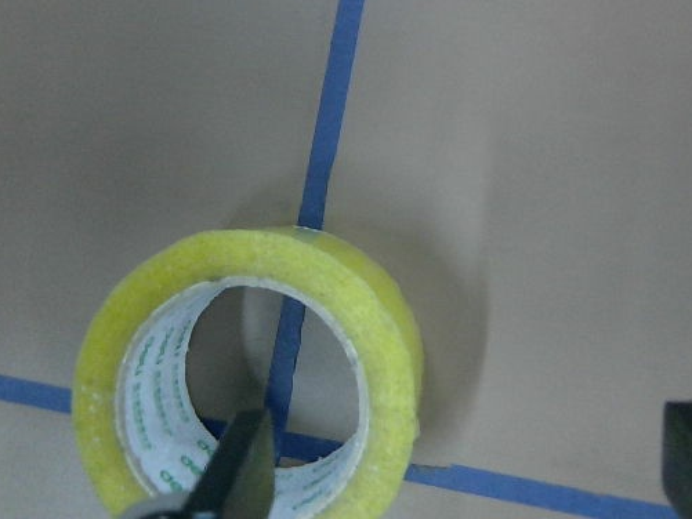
Query: Distance, please: fingertips to the tape seen at (144, 442).
[A] 11.6 cm
[B] 20.0 cm
[C] 34.4 cm
Result: [A] 11.6 cm
